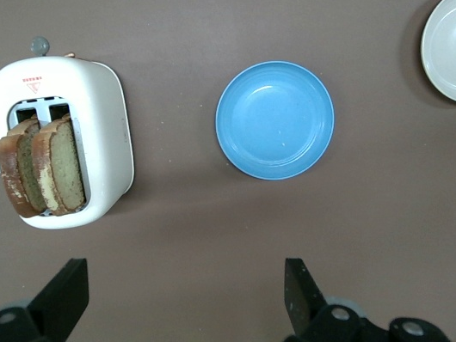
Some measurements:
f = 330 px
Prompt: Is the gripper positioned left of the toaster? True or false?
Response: false

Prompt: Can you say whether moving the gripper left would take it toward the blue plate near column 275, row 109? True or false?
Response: false

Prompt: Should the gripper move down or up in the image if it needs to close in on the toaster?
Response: up

